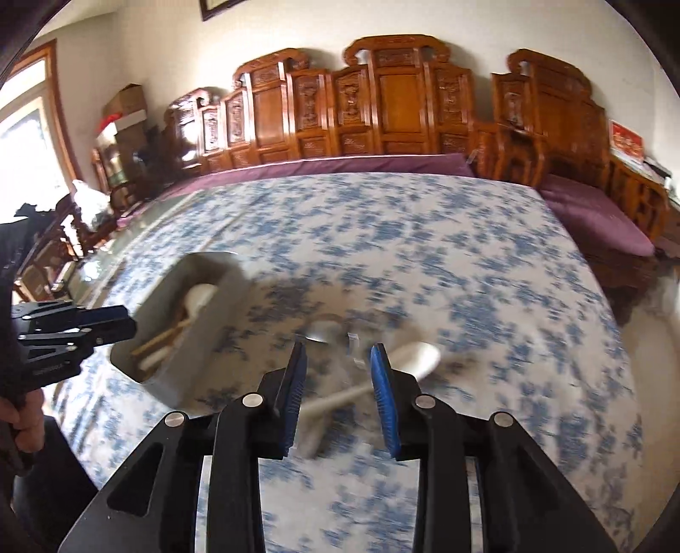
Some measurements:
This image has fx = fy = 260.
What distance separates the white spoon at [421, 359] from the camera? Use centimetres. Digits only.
22.7

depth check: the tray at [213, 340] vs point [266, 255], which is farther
point [266, 255]

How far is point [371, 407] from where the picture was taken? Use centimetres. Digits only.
21.2

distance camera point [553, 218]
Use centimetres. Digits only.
39.0

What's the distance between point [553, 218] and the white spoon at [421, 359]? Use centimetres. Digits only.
45.2

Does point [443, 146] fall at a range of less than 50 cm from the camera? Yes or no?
No

